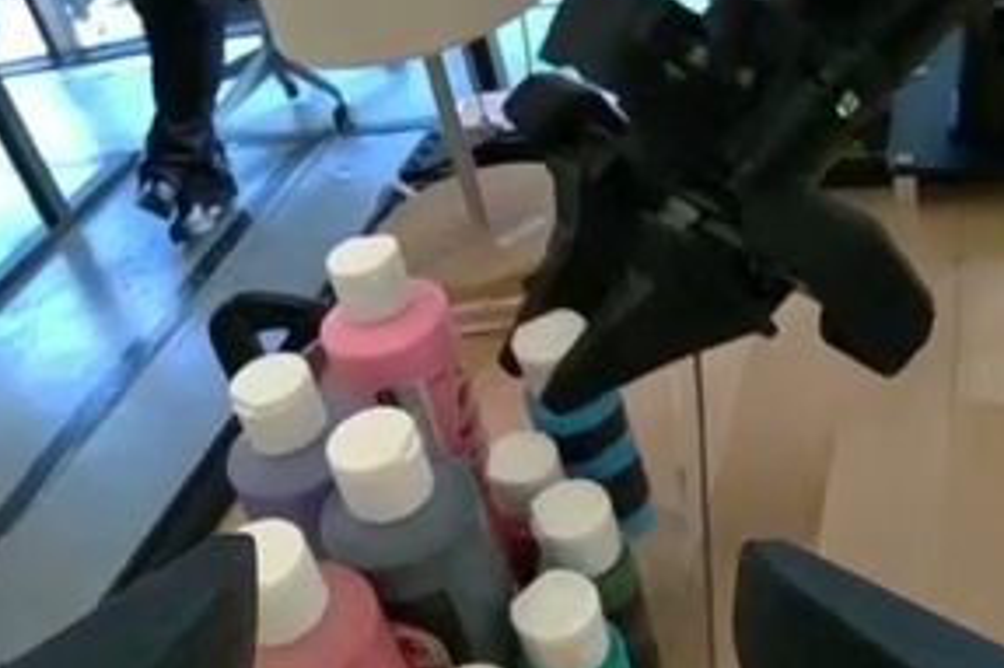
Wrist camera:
0.036m wide hole, the white cap located at column 383, row 470 pass or not
Answer yes or no. Answer: yes
Guess how far the white cap located at column 383, row 470 is from the lens. Round it. Answer: The white cap located at column 383, row 470 sits about 0.32m away.
